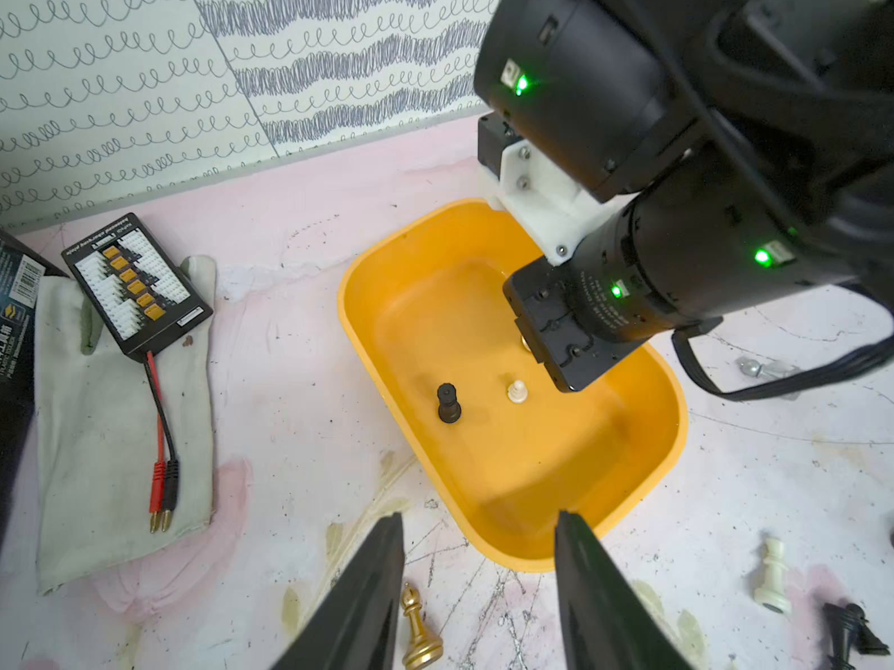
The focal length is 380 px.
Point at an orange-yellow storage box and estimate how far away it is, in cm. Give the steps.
Position in the image: (530, 467)
Edges: (413, 222), (616, 524)
Apparent size = √((616 − 413)² + (524 − 222)²) = 364 px
Real size ≈ 24.5 cm
Depth = focal length × real size / apparent size = 380 × 24.5 / 364 = 25.6 cm
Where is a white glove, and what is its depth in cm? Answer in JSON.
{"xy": [119, 404], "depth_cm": 29.7}
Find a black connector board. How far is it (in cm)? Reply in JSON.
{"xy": [135, 283], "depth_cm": 33.4}
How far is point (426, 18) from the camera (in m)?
0.411
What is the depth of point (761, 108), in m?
0.085
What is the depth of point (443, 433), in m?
0.294
